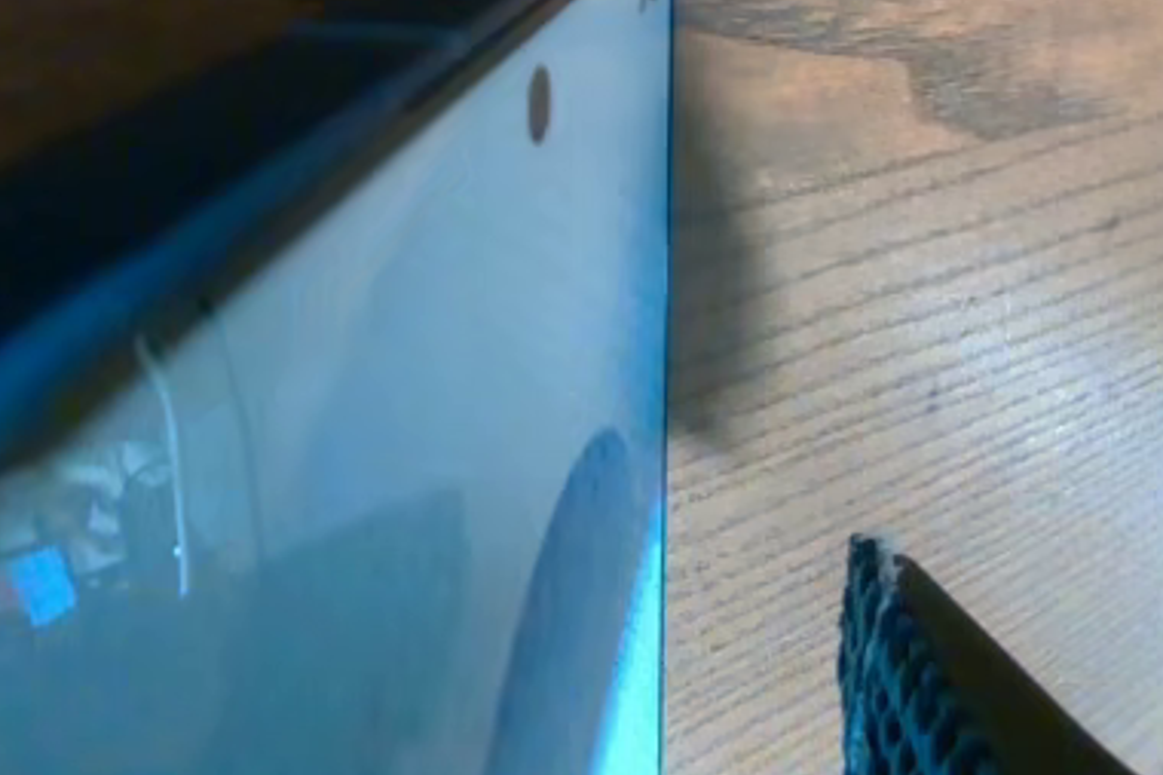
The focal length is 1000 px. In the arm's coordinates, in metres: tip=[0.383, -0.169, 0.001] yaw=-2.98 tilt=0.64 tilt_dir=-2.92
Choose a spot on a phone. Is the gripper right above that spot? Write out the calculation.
Phone: pixel (182, 436)
Going straight down, the gripper lands at: (600, 543)
Offset right in the picture ≈ -0.037 m
Offset up in the picture ≈ 0.038 m
Picture right, in the arm's axes = (cos(yaw), sin(yaw)) = (cos(-2.98), sin(-2.98)) = (-0.987, -0.161)
Picture up, in the arm's axes = (-sin(yaw), cos(yaw)) = (0.161, -0.987)
Move = offset right × picture right + offset up × picture up = -0.037 × (-0.987, -0.161) + 0.038 × (0.161, -0.987) = (0.043, -0.032) m
Target = tip + move = (0.383, -0.169) + (0.043, -0.032) = (0.426, -0.201) m
Distance to move = √(0.043² + (-0.032)²) = 0.054 m
Lined up (within 0.02 m)? 0.054 ≥ 0.02, so no
